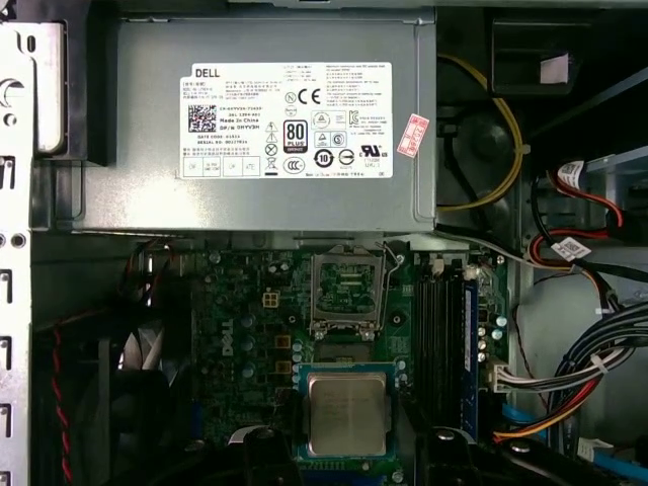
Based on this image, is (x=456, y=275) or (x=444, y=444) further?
(x=456, y=275)

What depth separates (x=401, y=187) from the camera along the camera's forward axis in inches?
5.76

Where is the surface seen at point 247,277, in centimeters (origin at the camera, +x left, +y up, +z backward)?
(5.3, -2.1, -28.7)

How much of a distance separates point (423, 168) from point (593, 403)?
27.8 centimetres

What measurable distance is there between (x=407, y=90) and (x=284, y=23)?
51 millimetres

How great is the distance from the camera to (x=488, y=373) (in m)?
0.268

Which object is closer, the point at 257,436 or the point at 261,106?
the point at 257,436

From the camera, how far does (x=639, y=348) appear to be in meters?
0.307

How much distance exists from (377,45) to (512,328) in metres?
0.237

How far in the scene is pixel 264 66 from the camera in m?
0.146

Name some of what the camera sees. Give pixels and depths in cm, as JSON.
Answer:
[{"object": "green motherboard", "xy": [243, 315], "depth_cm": 28.5}, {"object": "black fan", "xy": [132, 375], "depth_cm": 18.5}, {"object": "cpu", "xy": [345, 413], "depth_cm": 15.1}, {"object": "grey power supply", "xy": [274, 122], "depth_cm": 14.6}, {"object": "open computer case", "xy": [16, 253], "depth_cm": 13.1}, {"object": "open socket", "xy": [347, 288], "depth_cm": 28.8}]

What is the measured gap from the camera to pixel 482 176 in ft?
0.980

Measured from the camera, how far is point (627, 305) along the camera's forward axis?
248mm

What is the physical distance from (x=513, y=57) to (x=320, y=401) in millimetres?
149

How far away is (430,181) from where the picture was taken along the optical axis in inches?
5.76

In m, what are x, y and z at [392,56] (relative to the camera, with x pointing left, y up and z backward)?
(-0.025, 0.070, -0.146)

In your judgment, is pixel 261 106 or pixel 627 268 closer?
pixel 261 106

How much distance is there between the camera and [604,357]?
0.758 feet
